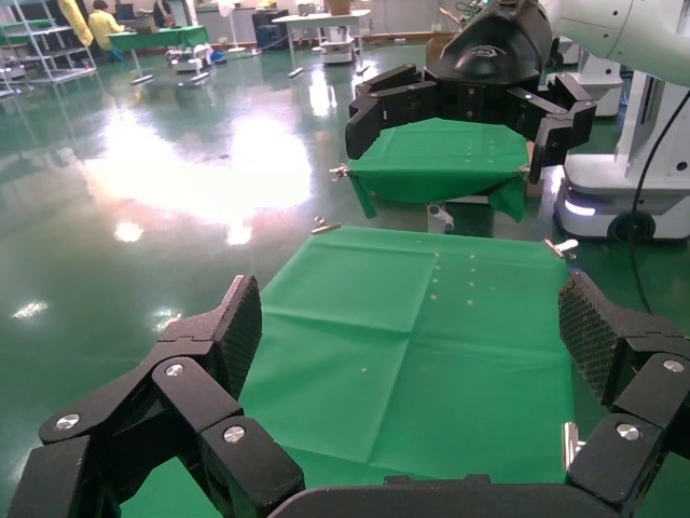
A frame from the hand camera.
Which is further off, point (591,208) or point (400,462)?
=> point (591,208)
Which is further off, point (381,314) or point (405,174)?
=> point (405,174)
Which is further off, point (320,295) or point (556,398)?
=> point (320,295)
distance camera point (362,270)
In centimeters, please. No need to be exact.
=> 95
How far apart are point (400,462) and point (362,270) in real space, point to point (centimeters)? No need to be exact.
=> 43
